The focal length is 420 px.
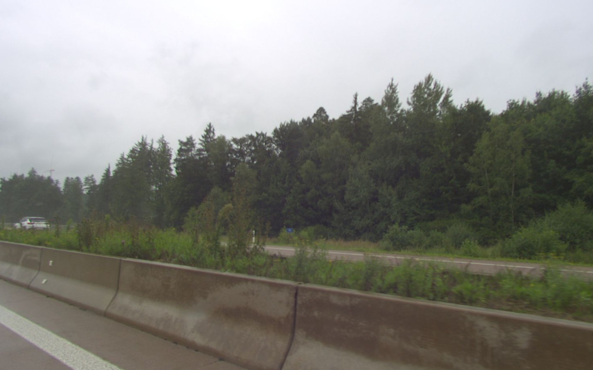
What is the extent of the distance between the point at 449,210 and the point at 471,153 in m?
7.31

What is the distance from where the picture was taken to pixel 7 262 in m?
9.85

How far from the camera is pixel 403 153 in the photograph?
4803cm

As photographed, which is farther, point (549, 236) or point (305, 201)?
point (305, 201)

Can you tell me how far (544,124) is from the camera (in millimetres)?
42431

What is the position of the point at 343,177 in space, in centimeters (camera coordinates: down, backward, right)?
(-101, -5603, 636)

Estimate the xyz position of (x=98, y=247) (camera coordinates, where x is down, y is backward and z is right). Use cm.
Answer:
(107, -732, -349)

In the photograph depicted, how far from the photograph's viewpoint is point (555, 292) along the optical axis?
330 centimetres

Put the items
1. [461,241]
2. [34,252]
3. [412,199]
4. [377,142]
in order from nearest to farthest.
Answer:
[34,252], [461,241], [412,199], [377,142]

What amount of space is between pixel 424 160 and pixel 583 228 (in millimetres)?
26241

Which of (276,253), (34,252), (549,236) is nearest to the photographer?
(276,253)

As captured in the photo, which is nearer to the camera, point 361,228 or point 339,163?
point 361,228

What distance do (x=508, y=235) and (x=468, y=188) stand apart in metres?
9.77

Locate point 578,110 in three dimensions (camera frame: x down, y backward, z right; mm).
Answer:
(-6811, -39691, 26666)

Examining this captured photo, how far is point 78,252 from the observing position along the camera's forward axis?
8.05 metres

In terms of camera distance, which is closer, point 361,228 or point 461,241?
point 461,241

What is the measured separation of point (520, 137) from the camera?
37.4 meters

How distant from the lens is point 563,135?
39121mm

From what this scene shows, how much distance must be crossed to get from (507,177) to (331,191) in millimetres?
22767

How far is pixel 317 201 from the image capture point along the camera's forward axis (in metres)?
58.1

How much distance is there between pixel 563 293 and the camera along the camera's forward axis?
3.28m

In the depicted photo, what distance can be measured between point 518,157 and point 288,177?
34.3 meters

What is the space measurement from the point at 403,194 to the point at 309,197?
1405 centimetres
